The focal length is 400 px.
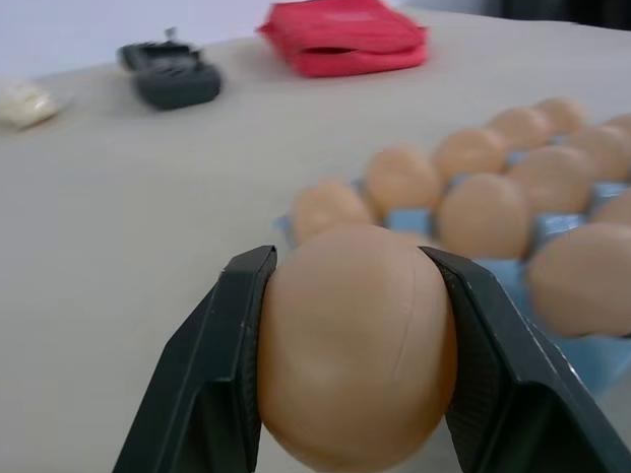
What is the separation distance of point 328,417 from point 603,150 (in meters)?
0.193

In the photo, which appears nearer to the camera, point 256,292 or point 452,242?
point 256,292

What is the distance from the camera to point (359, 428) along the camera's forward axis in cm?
6.4

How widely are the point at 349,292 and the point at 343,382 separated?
0.049 ft

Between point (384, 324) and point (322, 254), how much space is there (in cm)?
1.8

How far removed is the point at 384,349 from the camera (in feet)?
0.217

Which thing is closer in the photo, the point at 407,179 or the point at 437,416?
the point at 437,416

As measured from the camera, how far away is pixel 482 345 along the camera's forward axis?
0.206 ft

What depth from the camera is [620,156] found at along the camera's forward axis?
184mm

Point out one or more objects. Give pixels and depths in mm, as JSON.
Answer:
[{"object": "egg", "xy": [355, 344], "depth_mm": 67}]

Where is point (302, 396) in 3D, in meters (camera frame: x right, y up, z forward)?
(-0.002, -0.026, 0.066)

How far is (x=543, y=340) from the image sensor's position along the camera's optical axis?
6.2cm

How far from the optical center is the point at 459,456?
69 millimetres

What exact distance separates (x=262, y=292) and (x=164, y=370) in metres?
0.023

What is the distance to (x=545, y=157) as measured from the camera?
17.7cm

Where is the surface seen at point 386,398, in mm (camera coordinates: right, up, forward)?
(11, -26, 64)

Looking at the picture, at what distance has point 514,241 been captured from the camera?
6.03 inches
